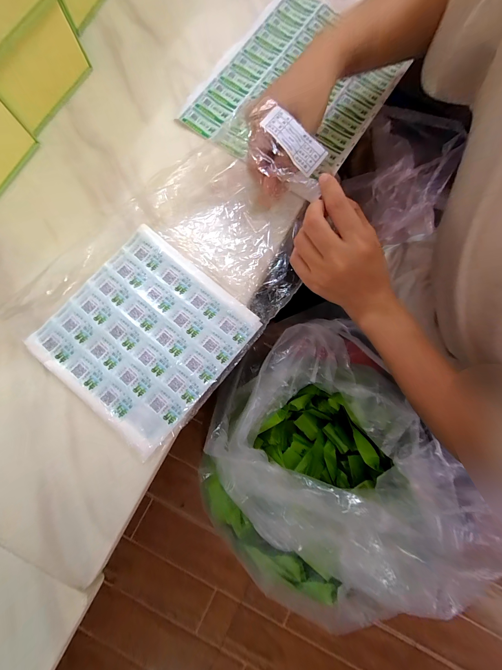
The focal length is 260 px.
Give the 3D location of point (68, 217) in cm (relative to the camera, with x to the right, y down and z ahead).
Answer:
(-20.8, -13.4, 29.4)

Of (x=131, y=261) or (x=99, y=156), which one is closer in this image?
(x=131, y=261)

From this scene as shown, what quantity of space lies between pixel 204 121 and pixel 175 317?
248 millimetres

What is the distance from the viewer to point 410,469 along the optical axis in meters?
0.381

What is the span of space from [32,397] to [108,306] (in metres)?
0.121

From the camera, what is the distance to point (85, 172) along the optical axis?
0.306 metres

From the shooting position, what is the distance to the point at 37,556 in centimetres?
23.7

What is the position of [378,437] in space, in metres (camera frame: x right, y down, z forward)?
(0.194, 0.156, 0.392)

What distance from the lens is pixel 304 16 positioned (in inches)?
13.80

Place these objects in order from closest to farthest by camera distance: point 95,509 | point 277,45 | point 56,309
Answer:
point 95,509
point 56,309
point 277,45

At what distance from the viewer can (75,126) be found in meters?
0.314

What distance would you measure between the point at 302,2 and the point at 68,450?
2.061ft

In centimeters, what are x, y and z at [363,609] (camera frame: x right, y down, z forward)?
(15.3, 37.3, 35.1)

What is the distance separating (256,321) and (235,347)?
0.115 ft

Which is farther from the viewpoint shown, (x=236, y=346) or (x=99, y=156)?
(x=99, y=156)

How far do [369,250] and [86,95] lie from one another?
394mm

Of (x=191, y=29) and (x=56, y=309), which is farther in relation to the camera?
(x=191, y=29)

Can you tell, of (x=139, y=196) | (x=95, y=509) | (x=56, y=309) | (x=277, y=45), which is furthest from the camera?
(x=277, y=45)

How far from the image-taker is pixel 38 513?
244 mm

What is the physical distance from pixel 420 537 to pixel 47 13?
0.678 m

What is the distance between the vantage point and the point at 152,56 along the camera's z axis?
334 mm

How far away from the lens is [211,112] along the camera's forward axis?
0.319m

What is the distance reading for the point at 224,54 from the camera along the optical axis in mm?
333
